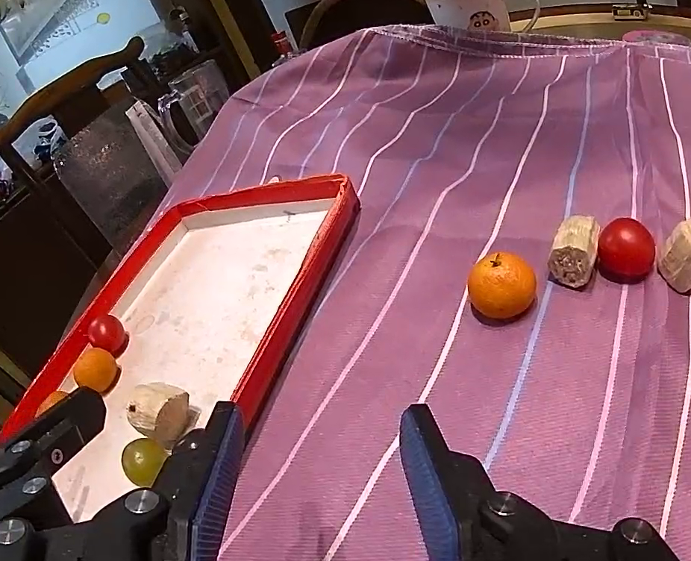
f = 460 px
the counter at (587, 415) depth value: 17cm.
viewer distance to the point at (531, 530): 7cm.
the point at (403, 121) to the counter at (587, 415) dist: 34cm.
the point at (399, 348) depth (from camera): 24cm.
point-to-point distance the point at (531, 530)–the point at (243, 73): 181cm.
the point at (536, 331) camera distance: 22cm.
